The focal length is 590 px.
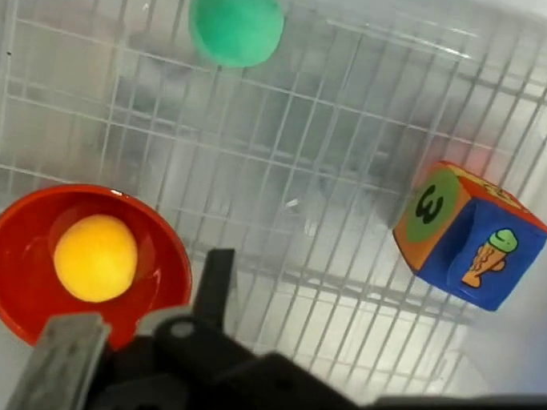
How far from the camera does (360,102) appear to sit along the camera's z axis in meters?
0.47

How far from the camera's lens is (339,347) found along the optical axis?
0.56 metres

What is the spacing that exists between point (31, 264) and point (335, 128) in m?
0.27

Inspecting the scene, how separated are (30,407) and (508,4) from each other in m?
0.38

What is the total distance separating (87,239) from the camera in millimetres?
462

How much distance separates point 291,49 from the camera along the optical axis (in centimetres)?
45.3

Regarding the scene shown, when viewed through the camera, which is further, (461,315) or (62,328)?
(461,315)

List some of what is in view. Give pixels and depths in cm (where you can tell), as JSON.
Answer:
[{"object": "clear plastic bin", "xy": [293, 106]}, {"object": "round green toy", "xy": [236, 19], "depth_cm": 38.0}]

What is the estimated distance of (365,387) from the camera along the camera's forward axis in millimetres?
576

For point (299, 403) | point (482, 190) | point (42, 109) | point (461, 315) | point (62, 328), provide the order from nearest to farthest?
point (299, 403)
point (62, 328)
point (482, 190)
point (42, 109)
point (461, 315)

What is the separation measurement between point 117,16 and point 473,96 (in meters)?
0.28

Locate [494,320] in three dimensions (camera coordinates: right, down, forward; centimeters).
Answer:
(20.3, 10.6, 53.1)

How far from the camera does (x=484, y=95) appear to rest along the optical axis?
47.0 cm

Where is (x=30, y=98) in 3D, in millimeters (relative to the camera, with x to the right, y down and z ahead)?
(-189, -83, 466)

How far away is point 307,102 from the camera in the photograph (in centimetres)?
46.9

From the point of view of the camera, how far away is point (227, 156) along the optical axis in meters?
0.48

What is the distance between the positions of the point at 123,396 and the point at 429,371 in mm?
513

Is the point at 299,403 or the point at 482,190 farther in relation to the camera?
the point at 482,190
